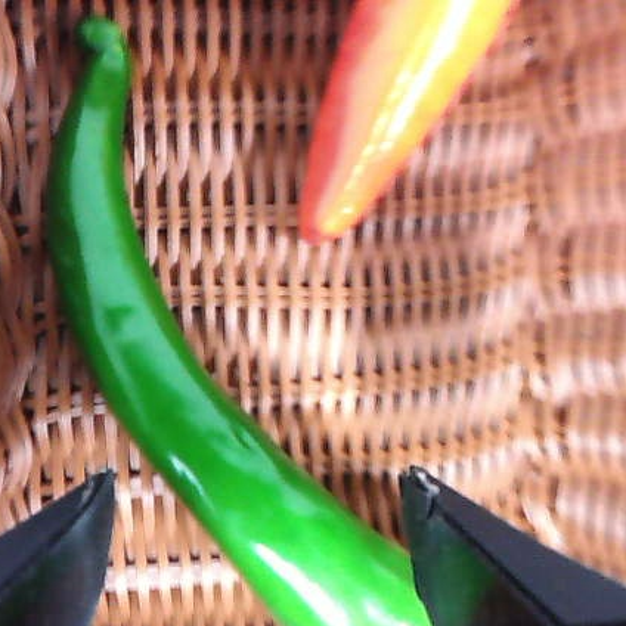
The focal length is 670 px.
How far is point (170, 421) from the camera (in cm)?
14.5
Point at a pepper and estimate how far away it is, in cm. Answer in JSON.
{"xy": [408, 52], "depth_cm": 14.8}
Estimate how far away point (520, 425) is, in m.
0.188
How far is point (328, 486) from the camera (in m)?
0.180
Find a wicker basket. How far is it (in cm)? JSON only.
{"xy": [510, 332], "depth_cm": 18.5}
